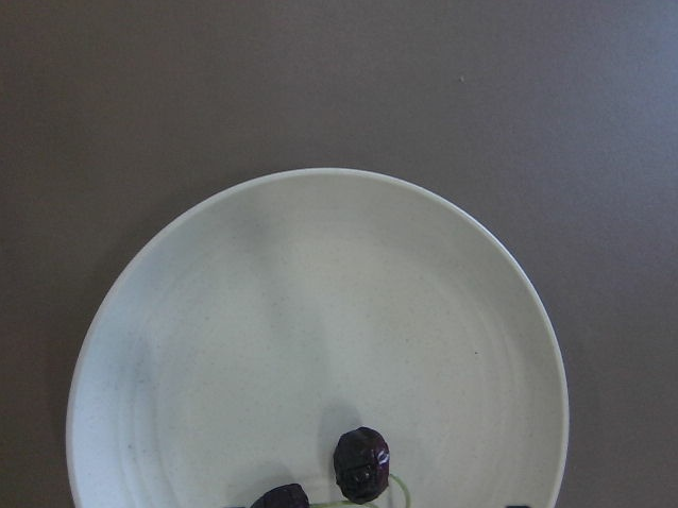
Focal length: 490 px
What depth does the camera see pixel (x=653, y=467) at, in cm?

Estimated at 24.7 centimetres.

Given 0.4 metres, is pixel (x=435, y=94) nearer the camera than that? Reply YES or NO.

YES

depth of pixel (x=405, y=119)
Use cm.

24.7 centimetres from the camera.

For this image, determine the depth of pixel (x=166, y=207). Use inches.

About 8.7 inches.

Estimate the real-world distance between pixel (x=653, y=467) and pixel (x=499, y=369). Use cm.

roughly 10.1 centimetres

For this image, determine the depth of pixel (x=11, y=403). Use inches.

It's 7.9 inches away.

